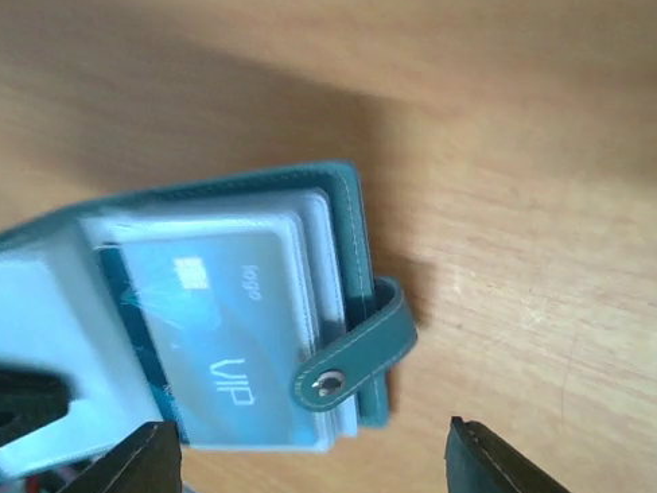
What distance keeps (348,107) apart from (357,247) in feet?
0.15

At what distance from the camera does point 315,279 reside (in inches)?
5.72

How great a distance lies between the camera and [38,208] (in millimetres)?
298

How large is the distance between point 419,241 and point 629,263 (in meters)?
0.06

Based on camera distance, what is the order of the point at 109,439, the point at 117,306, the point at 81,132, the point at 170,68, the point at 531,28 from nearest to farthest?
the point at 531,28, the point at 117,306, the point at 109,439, the point at 170,68, the point at 81,132

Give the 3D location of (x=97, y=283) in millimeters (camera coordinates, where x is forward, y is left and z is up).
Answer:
(145, 65, -10)

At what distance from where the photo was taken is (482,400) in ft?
0.56

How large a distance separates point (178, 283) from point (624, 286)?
4.59 inches

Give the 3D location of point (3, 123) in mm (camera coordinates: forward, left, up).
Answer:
(290, 182, 69)

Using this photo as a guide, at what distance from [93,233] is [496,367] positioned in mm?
124

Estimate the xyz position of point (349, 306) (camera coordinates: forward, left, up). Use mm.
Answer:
(157, -6, -18)

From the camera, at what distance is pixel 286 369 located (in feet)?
0.51

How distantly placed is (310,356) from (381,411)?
0.04m

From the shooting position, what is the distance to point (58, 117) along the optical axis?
256 mm

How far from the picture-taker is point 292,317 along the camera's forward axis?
0.14 m

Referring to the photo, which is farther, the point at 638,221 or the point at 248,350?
the point at 248,350

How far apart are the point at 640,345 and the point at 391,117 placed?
9.1cm

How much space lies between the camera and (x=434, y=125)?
15.1cm

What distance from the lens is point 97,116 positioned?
0.782 feet

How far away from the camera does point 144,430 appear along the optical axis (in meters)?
0.08

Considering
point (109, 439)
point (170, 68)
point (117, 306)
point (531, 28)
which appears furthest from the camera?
point (170, 68)

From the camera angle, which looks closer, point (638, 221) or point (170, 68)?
point (638, 221)

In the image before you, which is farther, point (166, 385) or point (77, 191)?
point (77, 191)
